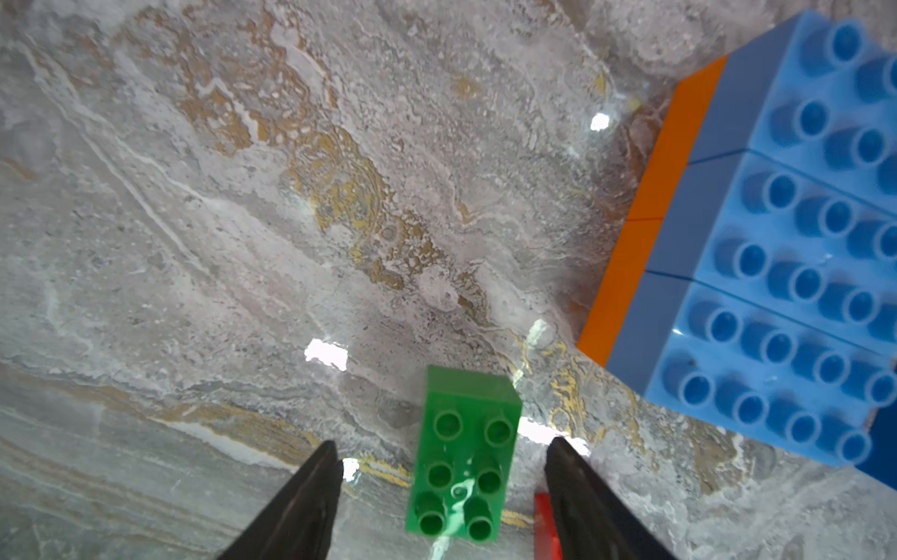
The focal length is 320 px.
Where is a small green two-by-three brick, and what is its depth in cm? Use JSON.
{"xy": [466, 412], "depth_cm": 10.0}
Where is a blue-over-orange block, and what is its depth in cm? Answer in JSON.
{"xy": [776, 232], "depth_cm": 7.9}
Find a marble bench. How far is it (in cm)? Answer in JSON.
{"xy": [219, 193], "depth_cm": 10.7}
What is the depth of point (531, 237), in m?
0.114
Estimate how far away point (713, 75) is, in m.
0.094
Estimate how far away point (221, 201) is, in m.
0.107
